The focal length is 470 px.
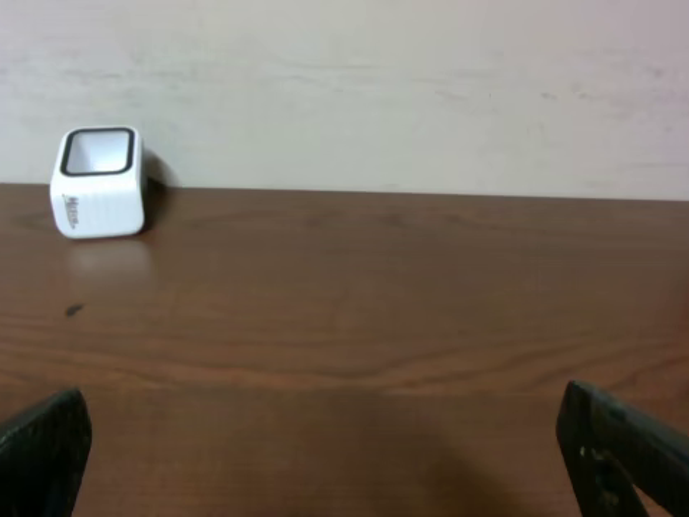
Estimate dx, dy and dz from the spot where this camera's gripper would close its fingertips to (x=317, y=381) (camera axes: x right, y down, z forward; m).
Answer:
(-0.013, 0.052, 0.231)

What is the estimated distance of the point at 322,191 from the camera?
0.611 m

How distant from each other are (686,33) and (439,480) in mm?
568

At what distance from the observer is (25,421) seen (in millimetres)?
75

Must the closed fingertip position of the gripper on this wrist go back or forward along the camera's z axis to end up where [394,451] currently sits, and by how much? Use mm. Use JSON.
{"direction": "forward", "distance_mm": 186}

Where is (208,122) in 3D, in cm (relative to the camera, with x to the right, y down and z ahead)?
(-16.8, -16.8, 56.5)

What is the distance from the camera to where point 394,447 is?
0.284m

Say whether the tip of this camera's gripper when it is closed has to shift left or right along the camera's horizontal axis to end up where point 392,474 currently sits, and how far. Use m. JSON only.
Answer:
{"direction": "right", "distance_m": 0.033}

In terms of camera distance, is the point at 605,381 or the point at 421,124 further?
the point at 421,124

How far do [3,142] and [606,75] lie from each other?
74.4 centimetres

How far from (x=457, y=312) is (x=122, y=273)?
307mm

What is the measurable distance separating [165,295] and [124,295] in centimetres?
3.6

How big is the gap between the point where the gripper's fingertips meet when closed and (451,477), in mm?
207

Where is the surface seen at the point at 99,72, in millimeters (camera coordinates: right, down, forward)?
(-289, -220, 529)

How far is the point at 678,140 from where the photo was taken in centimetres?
60.3

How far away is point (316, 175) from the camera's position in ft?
1.993

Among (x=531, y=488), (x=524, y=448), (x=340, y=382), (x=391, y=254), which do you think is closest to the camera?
(x=531, y=488)

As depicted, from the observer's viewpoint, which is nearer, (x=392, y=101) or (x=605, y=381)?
(x=605, y=381)

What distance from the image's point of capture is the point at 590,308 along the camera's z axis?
419 millimetres

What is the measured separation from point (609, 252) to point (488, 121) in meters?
0.204

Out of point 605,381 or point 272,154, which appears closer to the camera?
point 605,381

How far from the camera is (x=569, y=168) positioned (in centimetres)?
61.7

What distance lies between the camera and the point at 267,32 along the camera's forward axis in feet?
1.695

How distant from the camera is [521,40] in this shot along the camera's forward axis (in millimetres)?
533

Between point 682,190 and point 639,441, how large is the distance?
2.312 ft

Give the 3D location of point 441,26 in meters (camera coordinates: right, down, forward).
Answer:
(0.107, -0.258, 0.522)

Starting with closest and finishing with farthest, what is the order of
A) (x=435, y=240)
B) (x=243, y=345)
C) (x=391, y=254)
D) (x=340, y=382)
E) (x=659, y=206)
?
(x=340, y=382) < (x=243, y=345) < (x=391, y=254) < (x=435, y=240) < (x=659, y=206)
